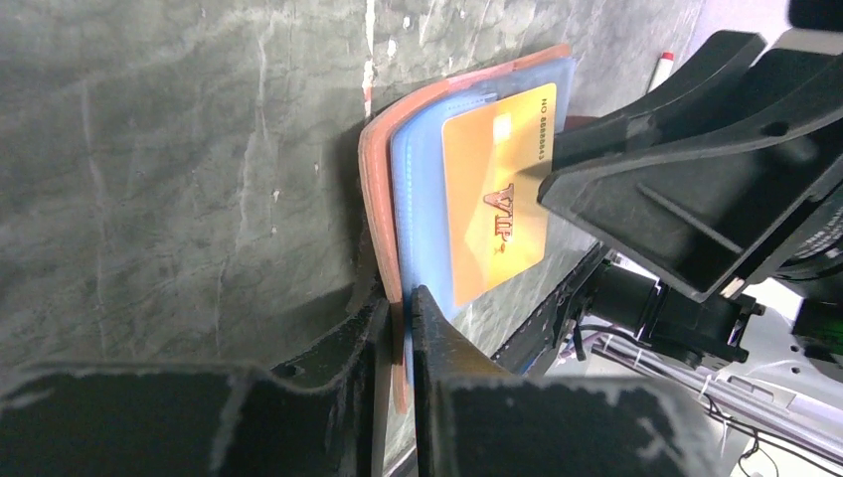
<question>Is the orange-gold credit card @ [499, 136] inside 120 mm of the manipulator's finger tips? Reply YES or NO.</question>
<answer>YES</answer>
